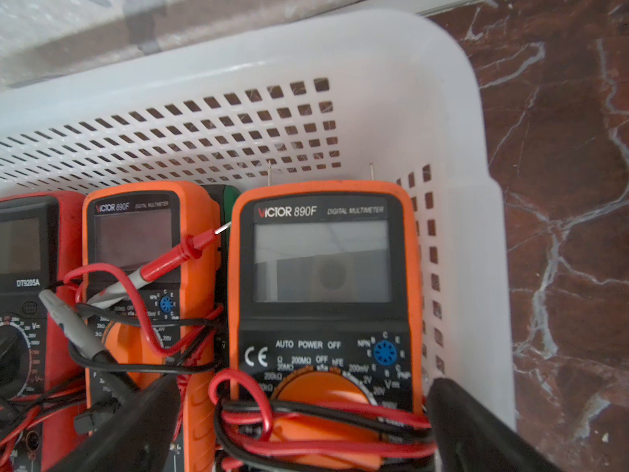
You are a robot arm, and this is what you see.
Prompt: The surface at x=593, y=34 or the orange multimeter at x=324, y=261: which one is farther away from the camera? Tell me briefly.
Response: The more distant is the surface at x=593, y=34.

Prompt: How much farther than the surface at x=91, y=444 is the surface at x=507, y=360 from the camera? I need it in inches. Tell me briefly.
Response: By about 1.3 inches.

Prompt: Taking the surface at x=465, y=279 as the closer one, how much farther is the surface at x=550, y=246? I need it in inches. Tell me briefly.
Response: It's 3.5 inches farther away.

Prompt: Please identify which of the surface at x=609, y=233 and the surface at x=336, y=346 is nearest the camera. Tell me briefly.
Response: The closer one is the surface at x=336, y=346.

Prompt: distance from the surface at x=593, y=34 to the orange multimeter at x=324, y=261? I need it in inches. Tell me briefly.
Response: Approximately 8.8 inches.

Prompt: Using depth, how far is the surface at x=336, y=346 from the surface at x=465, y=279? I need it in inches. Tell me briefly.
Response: Just about 2.1 inches.

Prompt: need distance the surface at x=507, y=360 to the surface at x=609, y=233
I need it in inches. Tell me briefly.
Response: Roughly 6.1 inches in a straight line.

